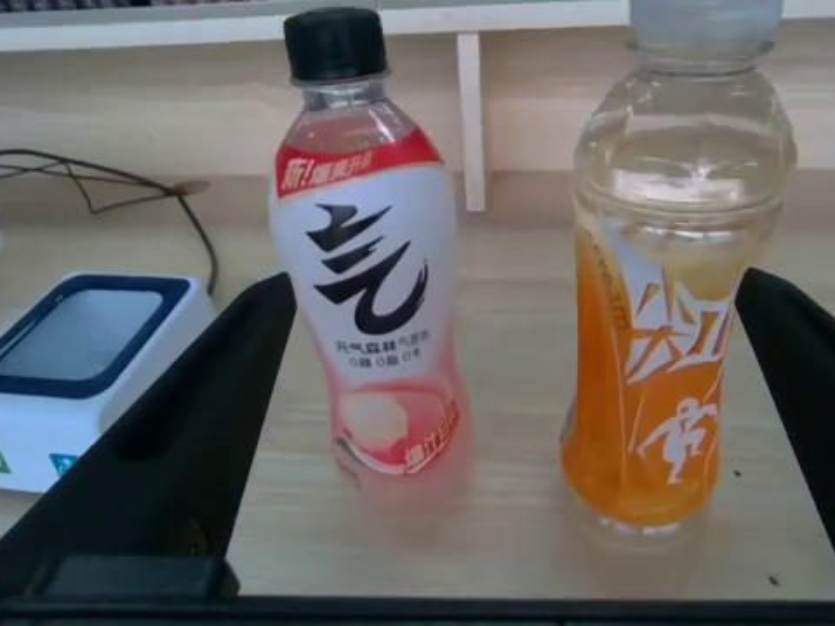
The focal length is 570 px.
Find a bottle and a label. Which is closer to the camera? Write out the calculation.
Bottle: pixel (362, 183), depth ≈ 17.0 cm
Label: pixel (641, 451), depth ≈ 21.4 cm
Compare the depths: 17.0 < 21.4
Closer: bottle
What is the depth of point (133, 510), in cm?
6.7
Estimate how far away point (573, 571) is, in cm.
24.1
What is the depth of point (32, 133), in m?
0.649
